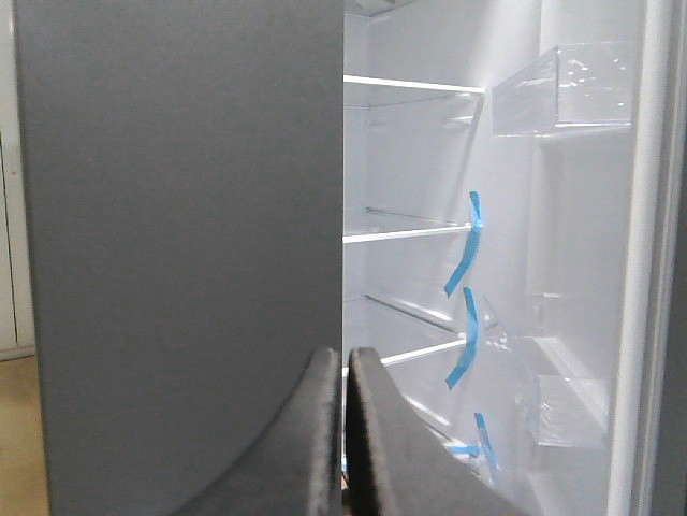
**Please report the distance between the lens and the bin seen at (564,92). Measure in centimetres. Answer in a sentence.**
It's roughly 62 centimeters from the lens.

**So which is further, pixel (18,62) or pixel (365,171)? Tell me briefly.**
pixel (365,171)

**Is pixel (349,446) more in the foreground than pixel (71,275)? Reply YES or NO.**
YES

